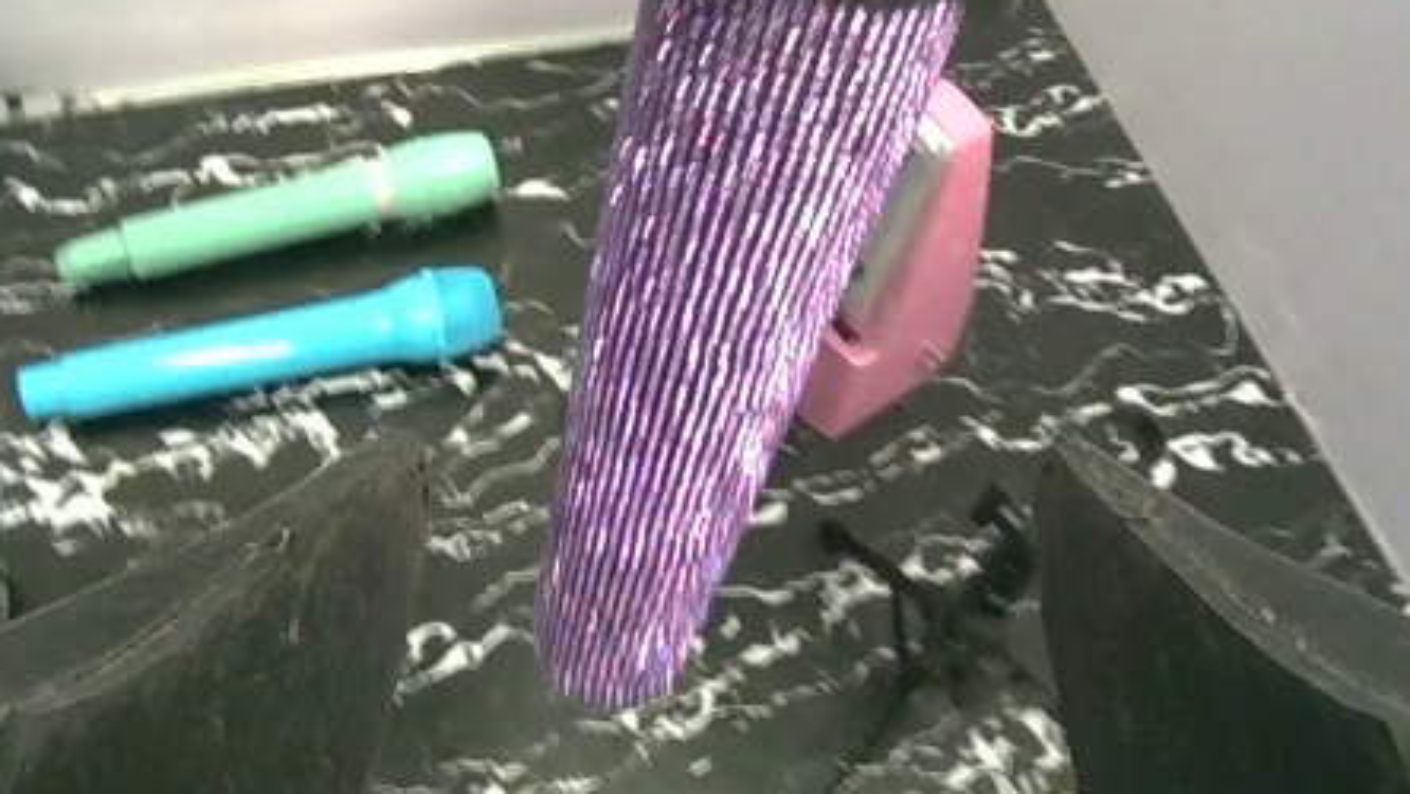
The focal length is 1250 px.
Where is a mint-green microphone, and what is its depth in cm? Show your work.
Location: (423, 179)
Edge pixels: (60, 270), (494, 161)
Size in the image = √((494 − 60)² + (270 − 161)²) = 447 px
Physical size ≈ 23.6 cm
Distance from the camera = focal length × physical size ÷ size in the image = 1250 × 23.6 ÷ 447 = 66.0 cm
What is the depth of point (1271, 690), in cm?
8.3
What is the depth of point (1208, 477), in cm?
71.4
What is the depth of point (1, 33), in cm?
73.8
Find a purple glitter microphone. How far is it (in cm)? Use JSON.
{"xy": [776, 100], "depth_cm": 14.4}
